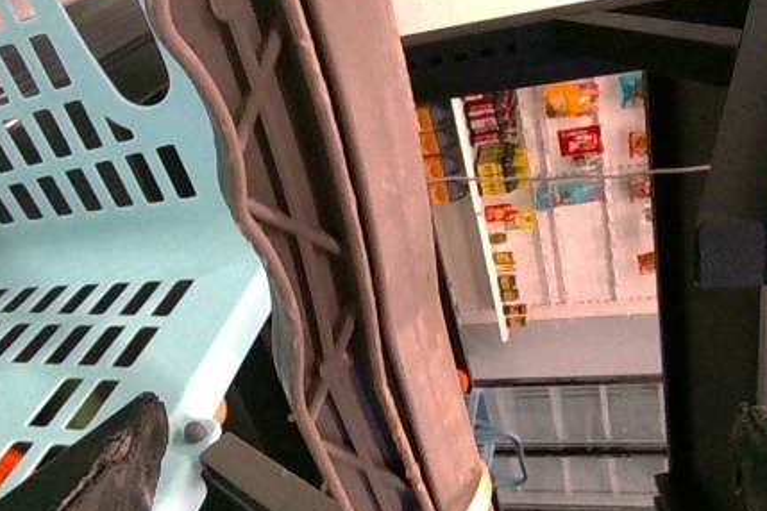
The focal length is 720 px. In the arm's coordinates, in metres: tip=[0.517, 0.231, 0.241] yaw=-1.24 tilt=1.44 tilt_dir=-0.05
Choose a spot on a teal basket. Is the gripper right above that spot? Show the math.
Teal basket: at (33, 258)
Going straight down, the gripper lands at: (434, 421)
Gap right in the image: about 0.104 m, after correcting for the viewing angle (in raw pixels, the point is left of the landing spot)
Gap up in the image: about 0.159 m
Image right, in the arm's axes = (cos(yaw), sin(yaw)) = (cos(-1.24), sin(-1.24)) = (0.325, -0.946)
Image up, in the arm's axes = (-sin(yaw), cos(yaw)) = (0.946, 0.325)
Move = gap right * image right + gap up * image up = 0.104 * (0.325, -0.946) + 0.159 * (0.946, 0.325) = (0.184, -0.047) m
Target = tip + move = (0.517, 0.231) + (0.184, -0.047) = (0.701, 0.184) m
Distance to move = sqrt(0.184^2 + (-0.047)^2) = 0.190 m
Lined up (within 0.02 m)? 0.190 >= 0.02, so no
